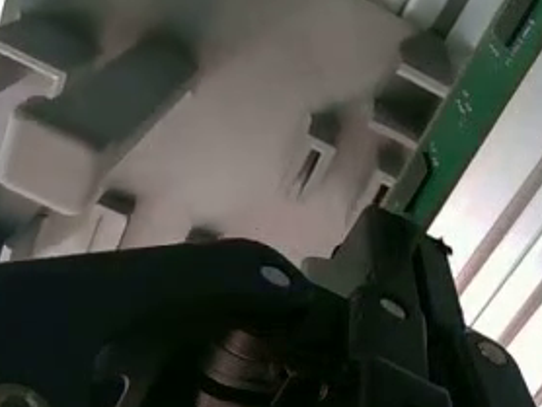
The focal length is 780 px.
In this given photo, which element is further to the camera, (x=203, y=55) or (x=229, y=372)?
(x=203, y=55)

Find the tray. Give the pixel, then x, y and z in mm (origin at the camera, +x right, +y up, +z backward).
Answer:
(234, 55), at (-16, 67, -369)

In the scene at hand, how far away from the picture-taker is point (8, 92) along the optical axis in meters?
0.39

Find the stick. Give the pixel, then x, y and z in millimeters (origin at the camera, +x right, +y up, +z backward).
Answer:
[476, 82], at (44, 26, -167)

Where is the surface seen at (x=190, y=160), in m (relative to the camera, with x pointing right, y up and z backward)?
(-0.039, 0.020, -0.391)

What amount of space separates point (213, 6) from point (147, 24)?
0.104 ft

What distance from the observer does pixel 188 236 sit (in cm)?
40.8

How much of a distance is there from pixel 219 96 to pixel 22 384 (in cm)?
30.6

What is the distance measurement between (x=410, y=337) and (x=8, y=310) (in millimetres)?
59

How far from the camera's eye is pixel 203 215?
1.317 ft

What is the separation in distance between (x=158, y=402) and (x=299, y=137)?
0.914 feet

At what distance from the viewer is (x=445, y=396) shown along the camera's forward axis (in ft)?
0.32

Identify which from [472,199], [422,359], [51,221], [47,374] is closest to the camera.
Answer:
[47,374]

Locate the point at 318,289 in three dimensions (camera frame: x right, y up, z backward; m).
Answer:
(0.008, -0.014, -0.124)

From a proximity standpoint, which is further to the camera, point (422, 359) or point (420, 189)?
point (420, 189)

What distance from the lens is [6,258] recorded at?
0.38 m

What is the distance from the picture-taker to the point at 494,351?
0.414 feet

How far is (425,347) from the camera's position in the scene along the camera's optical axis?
0.13 m

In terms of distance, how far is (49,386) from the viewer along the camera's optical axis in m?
0.08
